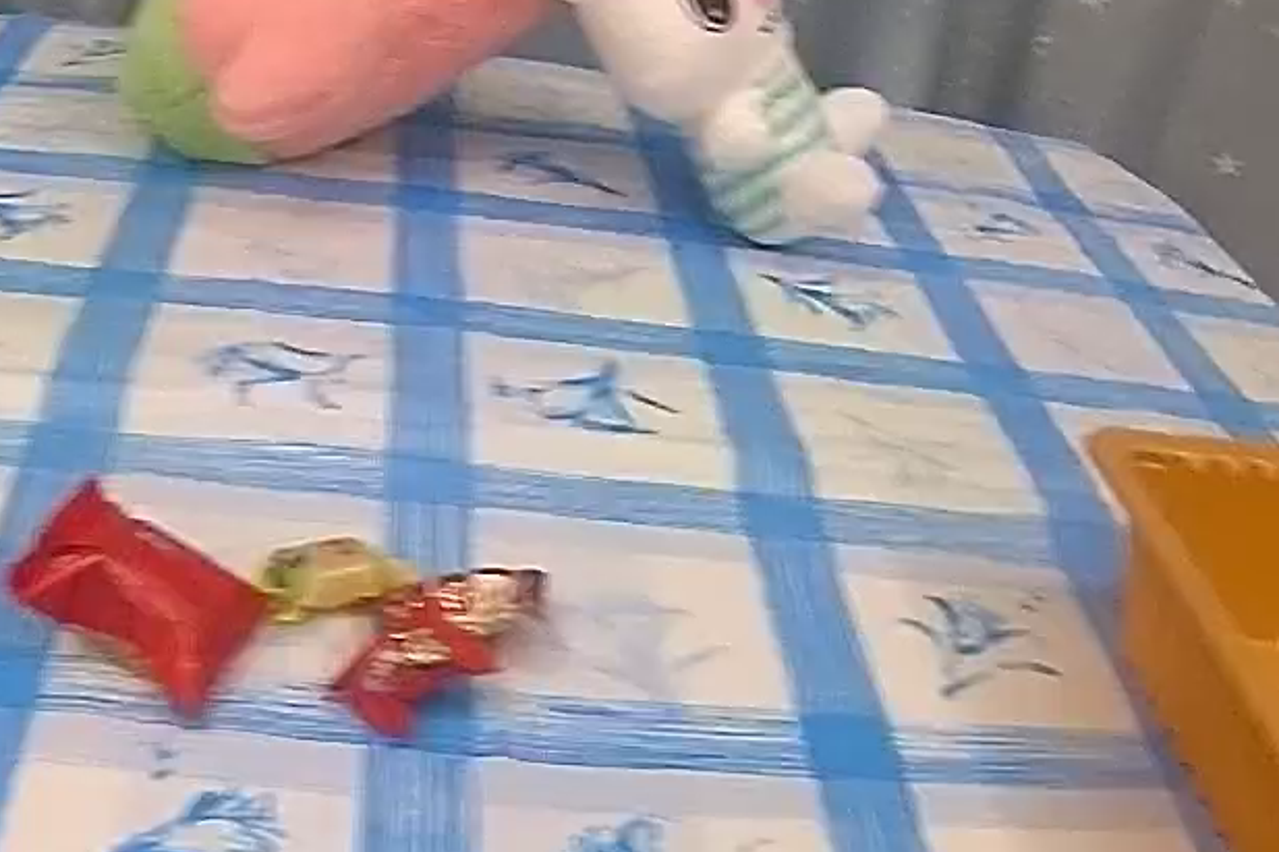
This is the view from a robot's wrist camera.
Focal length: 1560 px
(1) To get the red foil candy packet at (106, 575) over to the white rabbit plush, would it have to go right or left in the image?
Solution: Right.
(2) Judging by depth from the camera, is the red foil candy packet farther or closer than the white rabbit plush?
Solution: Closer.
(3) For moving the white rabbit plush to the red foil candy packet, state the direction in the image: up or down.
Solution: Down.
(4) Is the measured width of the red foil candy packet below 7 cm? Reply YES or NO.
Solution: YES.
